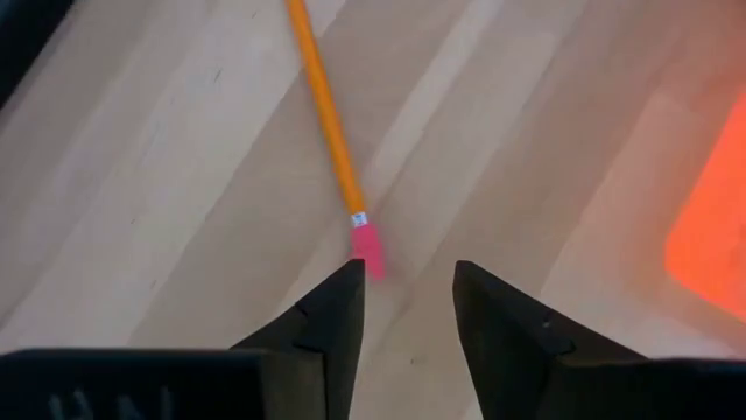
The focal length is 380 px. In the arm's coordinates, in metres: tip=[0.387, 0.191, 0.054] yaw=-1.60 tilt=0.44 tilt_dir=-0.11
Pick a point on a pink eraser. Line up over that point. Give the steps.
Pink eraser: at (367, 250)
Where the gripper would land: (394, 268)
Error right in the picture ≈ -0.011 m
Error up in the picture ≈ 0.008 m
Picture right, in the arm's axes = (cos(yaw), sin(yaw)) = (cos(-1.60), sin(-1.60)) = (-0.029, -1.000)
Picture up, in the arm's axes = (-sin(yaw), cos(yaw)) = (1.000, -0.029)
Move = error right × picture right + error up × picture up = -0.011 × (-0.029, -1.000) + 0.008 × (1.000, -0.029) = (0.008, 0.011) m
New position = tip + move = (0.387, 0.191) + (0.008, 0.011) = (0.395, 0.202) m
Distance to move = √(0.008² + 0.011²) = 0.014 m
Already lined up (within 0.02 m)? 0.014 < 0.02, so yes
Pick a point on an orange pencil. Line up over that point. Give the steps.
Orange pencil: at (329, 123)
Where the gripper would land: (394, 268)
Error right in the picture ≈ -0.029 m
Error up in the picture ≈ 0.063 m
Picture right, in the arm's axes = (cos(yaw), sin(yaw)) = (cos(-1.60), sin(-1.60)) = (-0.029, -1.000)
Picture up, in the arm's axes = (-sin(yaw), cos(yaw)) = (1.000, -0.029)
Move = error right × picture right + error up × picture up = -0.029 × (-0.029, -1.000) + 0.063 × (1.000, -0.029) = (0.064, 0.027) m
New position = tip + move = (0.387, 0.191) + (0.064, 0.027) = (0.451, 0.218) m
Distance to move = √(0.064² + 0.027²) = 0.069 m
Already lined up (within 0.02 m)? 0.069 ≥ 0.02, so no
